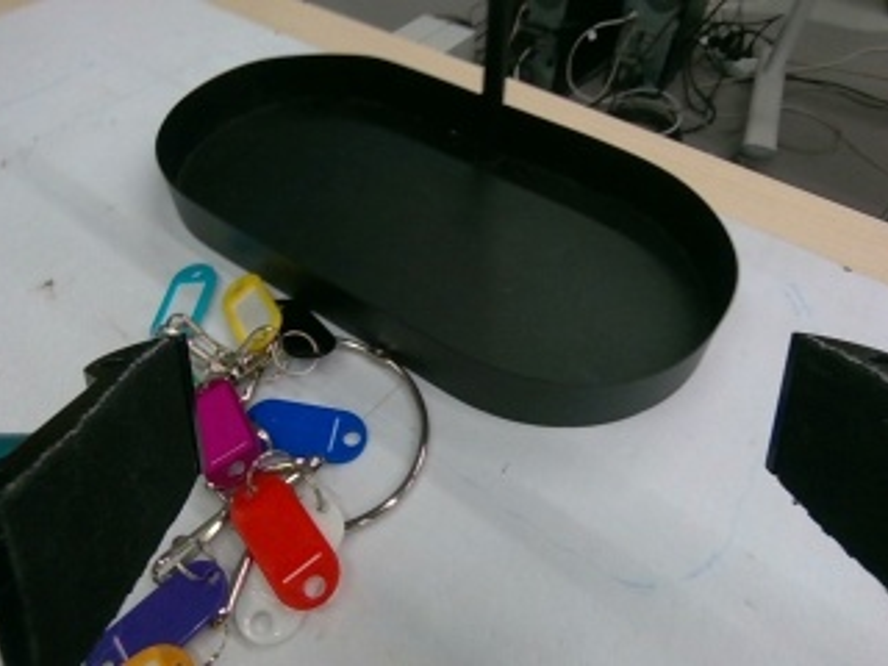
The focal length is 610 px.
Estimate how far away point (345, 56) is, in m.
0.356
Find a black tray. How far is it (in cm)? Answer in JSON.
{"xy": [495, 242], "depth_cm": 30.1}
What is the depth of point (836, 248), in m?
0.324
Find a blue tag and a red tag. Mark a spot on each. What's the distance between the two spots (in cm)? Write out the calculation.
Blue tag: pixel (309, 431), depth ≈ 22.7 cm
Red tag: pixel (295, 556), depth ≈ 18.8 cm
Gap across the image ≈ 3.3 cm
Depth gap = 22.7 − 18.8 = 3.9 cm
Distance = √(gap across the image² + depth gap²) = √(3.3² + 3.9²) = 5.1 cm
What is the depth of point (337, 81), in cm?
36.7
